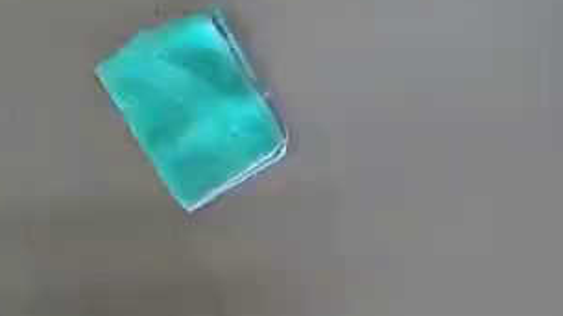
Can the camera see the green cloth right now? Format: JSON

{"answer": true}

